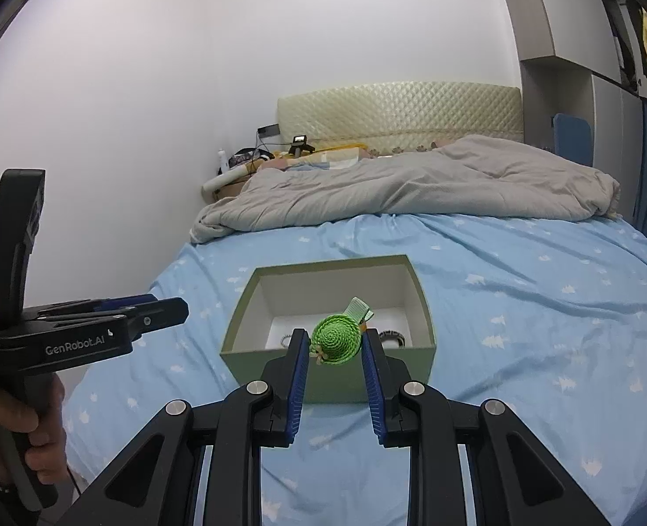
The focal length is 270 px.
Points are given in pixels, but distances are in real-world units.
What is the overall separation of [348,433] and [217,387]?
0.206 m

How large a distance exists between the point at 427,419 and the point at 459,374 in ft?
0.999

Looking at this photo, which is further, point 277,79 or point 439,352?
point 277,79

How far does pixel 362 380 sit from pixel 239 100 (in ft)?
6.704

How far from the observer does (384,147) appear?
1.634 meters

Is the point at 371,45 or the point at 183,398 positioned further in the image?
the point at 371,45

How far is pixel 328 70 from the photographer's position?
1.492m

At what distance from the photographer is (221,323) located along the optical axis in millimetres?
477

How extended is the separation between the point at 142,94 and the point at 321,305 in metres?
1.400

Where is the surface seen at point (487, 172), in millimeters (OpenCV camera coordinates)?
(656, -369, 898)

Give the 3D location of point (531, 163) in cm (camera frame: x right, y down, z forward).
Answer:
(81.9, -40.1, 77.7)

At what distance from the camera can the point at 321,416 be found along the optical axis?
0.294m

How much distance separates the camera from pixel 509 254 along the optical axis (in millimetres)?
497

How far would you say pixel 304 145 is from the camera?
5.114 feet

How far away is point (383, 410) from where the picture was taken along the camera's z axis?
0.070 meters

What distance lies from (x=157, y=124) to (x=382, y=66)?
4.703 ft

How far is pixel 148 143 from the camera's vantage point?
41.57 inches

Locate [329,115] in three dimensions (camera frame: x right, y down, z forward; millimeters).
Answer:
(32, -972, 1594)

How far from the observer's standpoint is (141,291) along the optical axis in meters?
1.053

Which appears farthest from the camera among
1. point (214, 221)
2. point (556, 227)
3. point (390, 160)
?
point (390, 160)

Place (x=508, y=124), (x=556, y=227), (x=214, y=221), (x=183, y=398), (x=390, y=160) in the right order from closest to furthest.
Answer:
(x=183, y=398) < (x=556, y=227) < (x=214, y=221) < (x=390, y=160) < (x=508, y=124)

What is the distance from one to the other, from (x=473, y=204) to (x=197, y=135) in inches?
62.80

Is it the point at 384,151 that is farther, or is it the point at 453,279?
the point at 384,151
